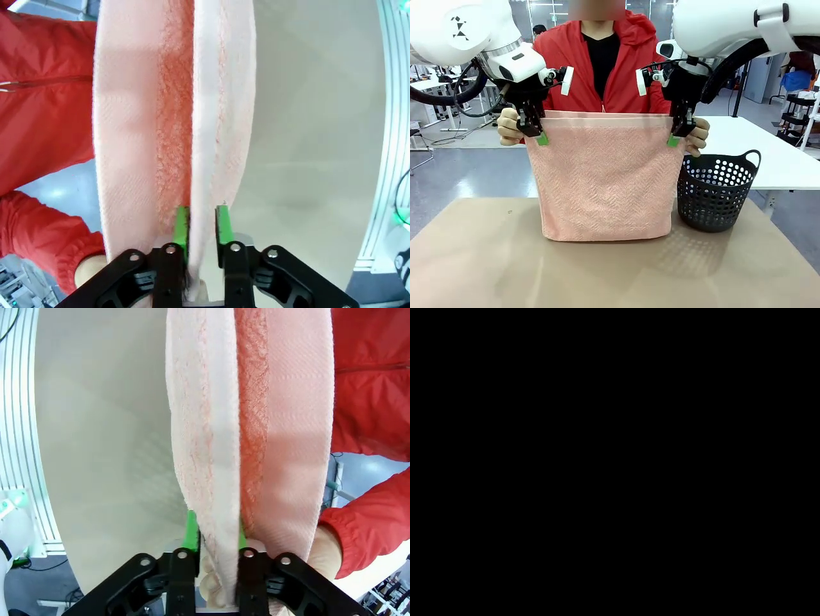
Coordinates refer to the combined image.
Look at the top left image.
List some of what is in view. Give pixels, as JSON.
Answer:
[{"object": "towel", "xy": [205, 127]}]

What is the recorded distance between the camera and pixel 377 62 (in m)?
0.37

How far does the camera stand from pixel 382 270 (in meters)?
0.55

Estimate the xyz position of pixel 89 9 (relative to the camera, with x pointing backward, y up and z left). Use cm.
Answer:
(-151.8, 125.7, 97.1)

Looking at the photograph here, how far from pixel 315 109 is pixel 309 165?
4.67 inches

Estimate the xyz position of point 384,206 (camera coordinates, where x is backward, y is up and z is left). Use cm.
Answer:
(-53.7, -14.5, -53.8)

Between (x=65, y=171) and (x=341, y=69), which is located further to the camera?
(x=65, y=171)

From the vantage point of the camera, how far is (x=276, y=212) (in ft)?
1.66

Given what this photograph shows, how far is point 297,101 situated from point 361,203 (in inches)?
10.71

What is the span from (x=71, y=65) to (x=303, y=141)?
51.5 centimetres

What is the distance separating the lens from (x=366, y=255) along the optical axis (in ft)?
1.90

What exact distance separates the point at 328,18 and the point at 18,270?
16.833 feet

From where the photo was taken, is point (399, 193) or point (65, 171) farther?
point (65, 171)

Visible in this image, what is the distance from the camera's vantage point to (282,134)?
1.536 ft

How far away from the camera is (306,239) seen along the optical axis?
1.613ft

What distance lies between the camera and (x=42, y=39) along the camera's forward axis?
0.33 meters

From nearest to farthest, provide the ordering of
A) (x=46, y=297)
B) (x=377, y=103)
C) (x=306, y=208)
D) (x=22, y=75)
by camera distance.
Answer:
(x=22, y=75) → (x=377, y=103) → (x=306, y=208) → (x=46, y=297)

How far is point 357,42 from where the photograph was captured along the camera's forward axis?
0.37 metres
